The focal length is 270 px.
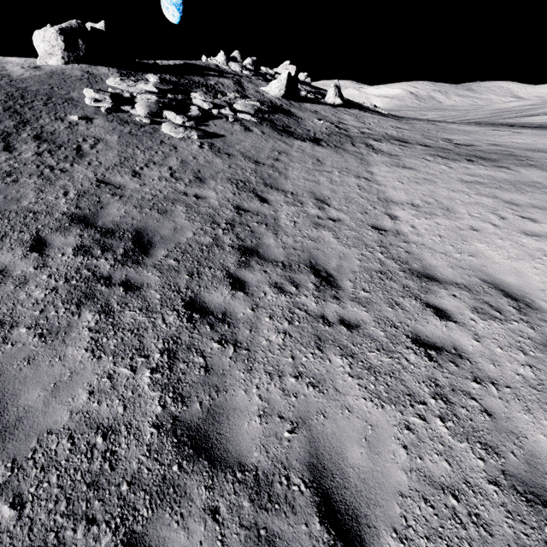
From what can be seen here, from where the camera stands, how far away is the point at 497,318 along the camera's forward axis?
5.43 metres

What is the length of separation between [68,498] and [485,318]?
6.96 meters

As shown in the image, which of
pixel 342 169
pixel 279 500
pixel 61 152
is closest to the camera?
pixel 279 500

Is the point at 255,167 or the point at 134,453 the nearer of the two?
the point at 134,453

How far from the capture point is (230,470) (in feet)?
10.4

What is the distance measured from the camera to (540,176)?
11336 millimetres

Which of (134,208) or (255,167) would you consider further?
(255,167)

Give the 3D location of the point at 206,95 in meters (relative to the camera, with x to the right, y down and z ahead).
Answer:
(-4.31, -11.45, 17.58)

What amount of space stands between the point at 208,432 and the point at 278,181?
344 inches

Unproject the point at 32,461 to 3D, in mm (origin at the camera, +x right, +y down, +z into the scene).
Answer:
(-2643, 2063, 2994)

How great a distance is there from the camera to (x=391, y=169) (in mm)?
12211

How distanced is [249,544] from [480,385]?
155 inches

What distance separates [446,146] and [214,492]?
19675mm

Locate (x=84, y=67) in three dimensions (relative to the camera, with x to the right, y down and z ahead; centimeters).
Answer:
(-1156, -1261, 1670)

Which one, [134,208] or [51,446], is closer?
[51,446]

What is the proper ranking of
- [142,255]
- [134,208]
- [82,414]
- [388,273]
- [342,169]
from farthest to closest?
1. [342,169]
2. [134,208]
3. [388,273]
4. [142,255]
5. [82,414]

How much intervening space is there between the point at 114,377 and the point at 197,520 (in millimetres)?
2067

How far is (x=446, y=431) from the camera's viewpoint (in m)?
3.72

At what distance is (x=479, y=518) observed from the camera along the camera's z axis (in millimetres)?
3016

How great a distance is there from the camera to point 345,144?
15.5m

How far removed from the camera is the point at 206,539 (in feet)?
8.87

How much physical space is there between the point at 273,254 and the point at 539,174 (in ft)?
41.7

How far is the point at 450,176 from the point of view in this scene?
11445mm
